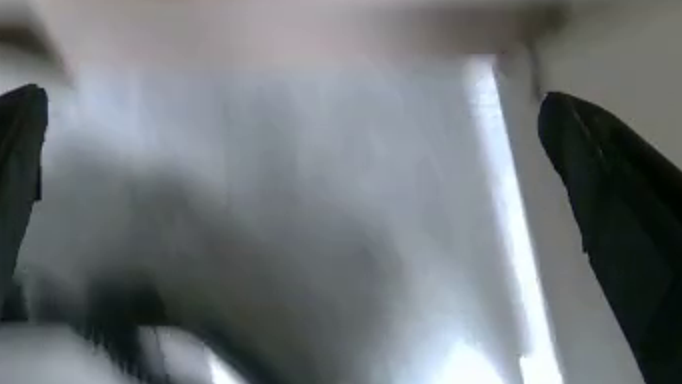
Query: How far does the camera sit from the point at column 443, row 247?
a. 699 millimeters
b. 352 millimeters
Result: a
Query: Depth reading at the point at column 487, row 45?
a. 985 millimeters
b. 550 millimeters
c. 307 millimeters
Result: b
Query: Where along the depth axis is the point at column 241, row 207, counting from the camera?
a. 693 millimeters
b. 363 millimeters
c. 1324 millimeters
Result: a
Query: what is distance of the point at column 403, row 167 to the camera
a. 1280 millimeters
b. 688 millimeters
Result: b
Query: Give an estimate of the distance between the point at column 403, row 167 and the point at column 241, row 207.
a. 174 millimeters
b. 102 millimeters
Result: a
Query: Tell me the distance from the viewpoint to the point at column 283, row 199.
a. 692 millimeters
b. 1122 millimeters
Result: a
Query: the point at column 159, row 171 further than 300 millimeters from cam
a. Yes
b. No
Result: a
